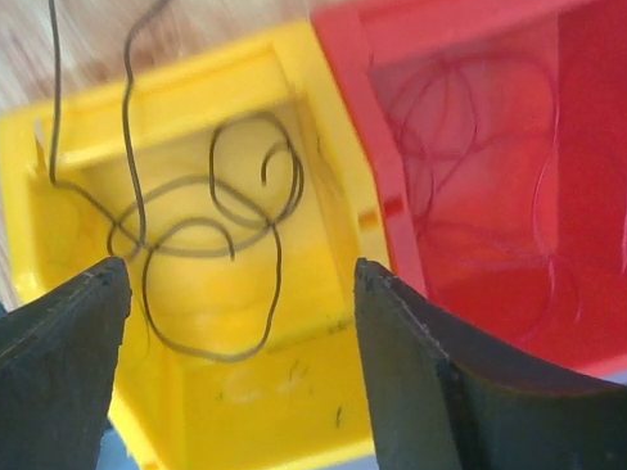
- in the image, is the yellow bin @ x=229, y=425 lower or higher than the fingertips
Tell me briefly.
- The yellow bin @ x=229, y=425 is lower in the image.
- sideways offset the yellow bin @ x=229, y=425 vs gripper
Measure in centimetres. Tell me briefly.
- Roughly 0.9 cm to the left for the yellow bin @ x=229, y=425.
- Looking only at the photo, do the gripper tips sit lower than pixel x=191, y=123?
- Yes.
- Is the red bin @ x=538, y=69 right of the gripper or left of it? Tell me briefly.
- Right for the red bin @ x=538, y=69.
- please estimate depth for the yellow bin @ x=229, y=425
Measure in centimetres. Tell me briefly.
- 26.9 cm or so.
